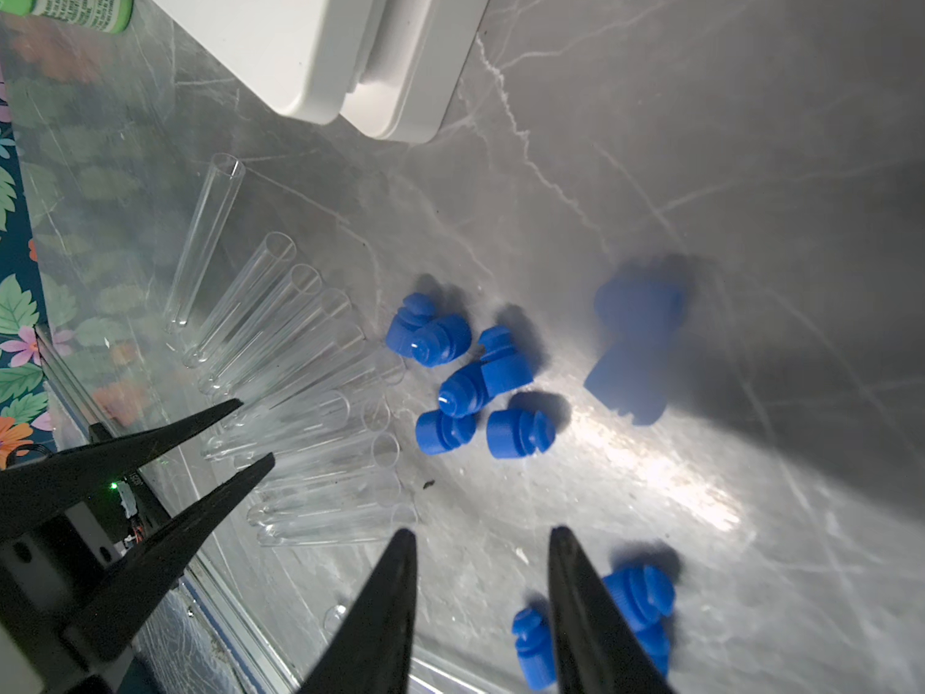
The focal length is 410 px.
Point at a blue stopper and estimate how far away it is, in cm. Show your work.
Location: (522, 434)
Edges: (486, 433), (555, 433)
Size in pixels = 555 − 486 = 69 px
Actual size ≈ 2.3 cm
Depth = focal length × actual size ÷ size in pixels = 410 × 2.3 ÷ 69 = 13.7 cm
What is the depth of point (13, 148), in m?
0.495
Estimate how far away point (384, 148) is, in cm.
15.8
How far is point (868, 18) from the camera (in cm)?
8.2
